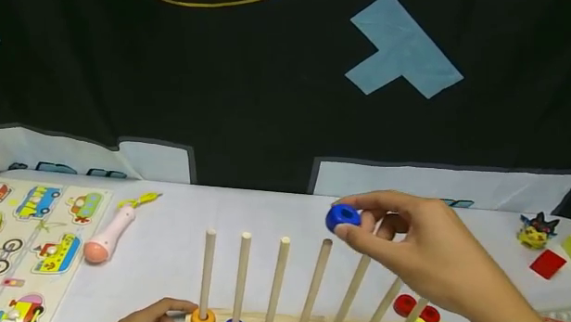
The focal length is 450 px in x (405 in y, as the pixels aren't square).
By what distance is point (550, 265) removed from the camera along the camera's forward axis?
69.5cm

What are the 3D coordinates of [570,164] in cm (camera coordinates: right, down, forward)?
(42.9, 0.6, 71.7)

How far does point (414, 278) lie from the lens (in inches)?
13.07

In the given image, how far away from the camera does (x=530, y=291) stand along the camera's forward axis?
661mm

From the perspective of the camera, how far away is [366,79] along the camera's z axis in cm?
58.3

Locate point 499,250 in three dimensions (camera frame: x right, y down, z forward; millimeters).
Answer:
(329, 154, 727)

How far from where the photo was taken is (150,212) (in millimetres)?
679

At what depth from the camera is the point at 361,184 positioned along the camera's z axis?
2.559 ft

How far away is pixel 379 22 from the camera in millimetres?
528

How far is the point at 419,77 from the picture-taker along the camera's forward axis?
1.896ft

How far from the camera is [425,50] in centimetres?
54.7
